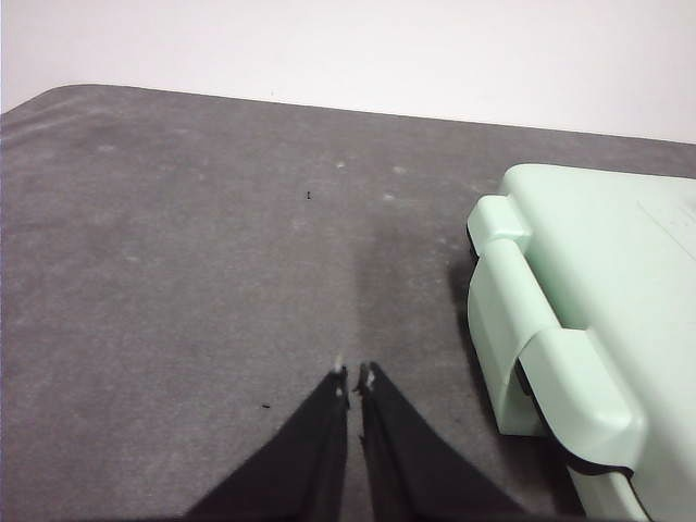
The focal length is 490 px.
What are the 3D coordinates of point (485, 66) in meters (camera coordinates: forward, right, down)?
(0.658, 0.172, -0.259)

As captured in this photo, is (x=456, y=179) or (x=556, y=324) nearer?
(x=556, y=324)

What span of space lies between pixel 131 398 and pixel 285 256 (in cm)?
15.2

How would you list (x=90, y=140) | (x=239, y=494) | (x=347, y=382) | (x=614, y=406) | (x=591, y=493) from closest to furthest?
(x=239, y=494) → (x=614, y=406) → (x=591, y=493) → (x=347, y=382) → (x=90, y=140)

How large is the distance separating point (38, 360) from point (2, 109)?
56.7cm

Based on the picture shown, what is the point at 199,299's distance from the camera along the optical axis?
0.315 metres

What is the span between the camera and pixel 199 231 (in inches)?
15.11

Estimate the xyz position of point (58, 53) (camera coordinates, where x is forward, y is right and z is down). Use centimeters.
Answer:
(64.1, -38.6, -26.9)

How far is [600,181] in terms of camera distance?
32.0cm

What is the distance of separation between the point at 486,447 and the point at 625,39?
0.616 m

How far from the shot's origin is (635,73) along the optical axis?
66.4 centimetres

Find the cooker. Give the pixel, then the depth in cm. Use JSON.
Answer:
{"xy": [587, 317], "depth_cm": 21.1}

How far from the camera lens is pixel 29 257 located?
1.098ft

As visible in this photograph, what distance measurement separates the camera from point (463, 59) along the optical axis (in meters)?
0.652

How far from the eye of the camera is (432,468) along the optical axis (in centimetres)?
7.6

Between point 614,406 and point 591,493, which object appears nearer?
point 614,406

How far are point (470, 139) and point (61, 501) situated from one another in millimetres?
571

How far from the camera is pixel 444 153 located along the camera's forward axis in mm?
583
